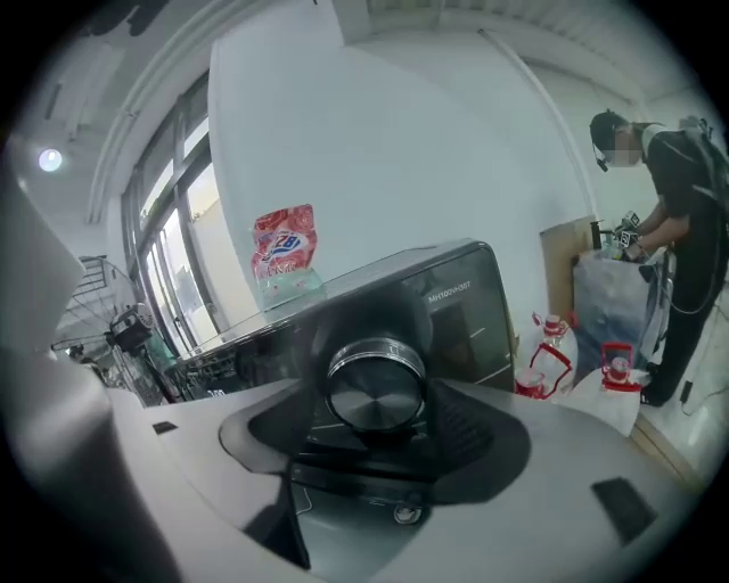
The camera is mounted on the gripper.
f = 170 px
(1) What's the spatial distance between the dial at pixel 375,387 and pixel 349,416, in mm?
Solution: ~29 millimeters
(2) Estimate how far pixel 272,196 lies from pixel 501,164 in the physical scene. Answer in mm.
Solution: ~1300 millimeters
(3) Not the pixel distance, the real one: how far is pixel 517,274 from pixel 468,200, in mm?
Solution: ~492 millimeters
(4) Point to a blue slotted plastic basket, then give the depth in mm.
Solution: no blue slotted plastic basket visible
